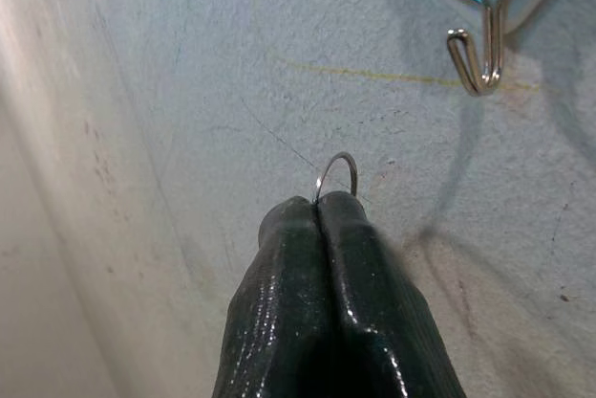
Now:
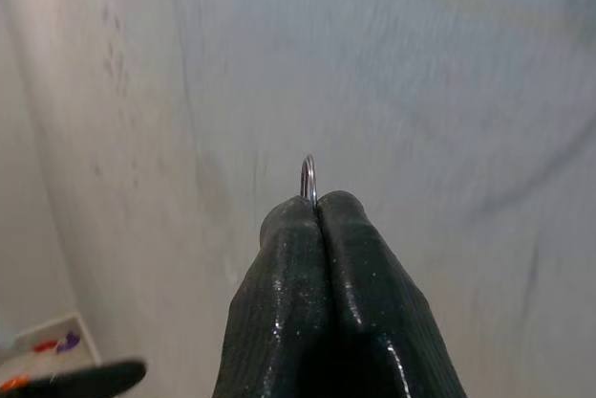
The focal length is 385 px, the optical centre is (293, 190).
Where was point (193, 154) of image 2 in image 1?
[177, 240]
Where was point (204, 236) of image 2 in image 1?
[204, 317]
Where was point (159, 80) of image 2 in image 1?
[137, 178]
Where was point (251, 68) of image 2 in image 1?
[200, 155]
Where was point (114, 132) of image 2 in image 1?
[114, 230]
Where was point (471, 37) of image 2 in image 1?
[348, 100]
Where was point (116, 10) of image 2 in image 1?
[93, 122]
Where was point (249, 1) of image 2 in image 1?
[185, 98]
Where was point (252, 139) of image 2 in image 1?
[217, 218]
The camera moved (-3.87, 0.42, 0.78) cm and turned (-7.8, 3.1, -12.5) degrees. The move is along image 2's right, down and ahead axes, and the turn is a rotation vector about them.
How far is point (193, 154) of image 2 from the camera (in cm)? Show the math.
In image 1: (177, 240)
Lens distortion: small
With the camera's turn undone = (177, 240) rotated by (7.8, -3.1, 12.5) degrees = (152, 159)
Disparity in x = 152 - 193 = -41 px
Pixels from centre = 152 - 293 = -141 px
Depth = (focal length * move right - pixels from centre * move ahead) / disparity = (385 * (-3.87) - (-141) * 0.78) / (-41) = (-1489.95 - (-109.98)) / (-41) = -1379.97 / (-41) = 33.7 cm
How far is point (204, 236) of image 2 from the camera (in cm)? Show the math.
In image 1: (204, 317)
Lens distortion: small
With the camera's turn undone = (204, 317) rotated by (7.8, -3.1, 12.5) degrees = (166, 239)
Disparity in x = 166 - 204 = -38 px
Pixels from centre = 166 - 293 = -127 px
Depth = (focal length * move right - pixels from centre * move ahead) / disparity = (385 * (-3.87) - (-127) * 0.78) / (-38) = (-1489.95 - (-99.06)) / (-38) = -1390.89 / (-38) = 36.6 cm
